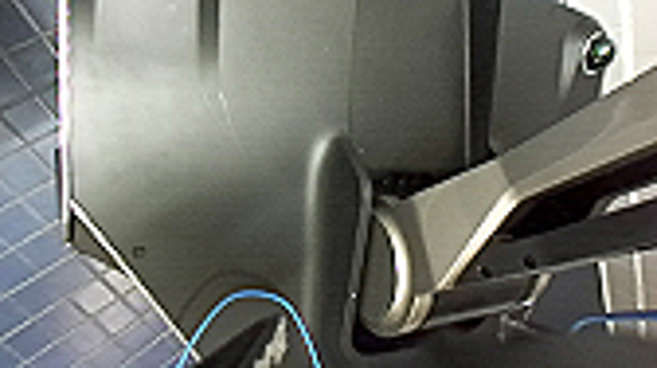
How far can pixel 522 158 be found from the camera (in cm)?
22.2

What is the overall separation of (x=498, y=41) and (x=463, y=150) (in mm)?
128

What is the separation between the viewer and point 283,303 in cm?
33.1

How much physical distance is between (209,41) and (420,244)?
0.23 metres

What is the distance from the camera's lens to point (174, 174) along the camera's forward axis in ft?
0.92

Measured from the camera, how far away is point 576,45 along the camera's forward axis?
445 millimetres

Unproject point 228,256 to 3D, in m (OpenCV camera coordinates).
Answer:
(-0.083, 0.055, 0.308)

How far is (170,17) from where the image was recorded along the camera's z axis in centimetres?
26.3

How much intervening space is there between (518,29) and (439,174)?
18.7 centimetres

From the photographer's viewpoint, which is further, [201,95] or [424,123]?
[424,123]

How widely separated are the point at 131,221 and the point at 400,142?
11.01 inches

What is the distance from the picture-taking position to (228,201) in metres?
0.30

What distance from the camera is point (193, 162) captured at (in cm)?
28.6

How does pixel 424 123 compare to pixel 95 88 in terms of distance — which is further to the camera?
pixel 424 123

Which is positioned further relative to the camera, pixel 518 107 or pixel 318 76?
pixel 518 107

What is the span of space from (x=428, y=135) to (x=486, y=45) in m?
0.12

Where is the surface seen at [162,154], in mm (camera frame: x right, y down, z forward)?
(-127, -31, 275)

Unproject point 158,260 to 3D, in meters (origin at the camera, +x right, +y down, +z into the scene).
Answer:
(-0.135, 0.054, 0.285)

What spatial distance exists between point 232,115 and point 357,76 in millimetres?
145

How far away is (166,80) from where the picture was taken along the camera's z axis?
268 millimetres

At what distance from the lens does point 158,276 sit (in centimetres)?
28.6
